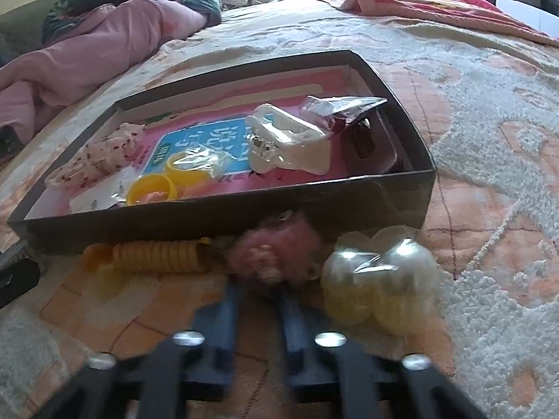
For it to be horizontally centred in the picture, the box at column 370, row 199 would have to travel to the left.
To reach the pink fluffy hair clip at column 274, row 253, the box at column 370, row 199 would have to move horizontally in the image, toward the left.
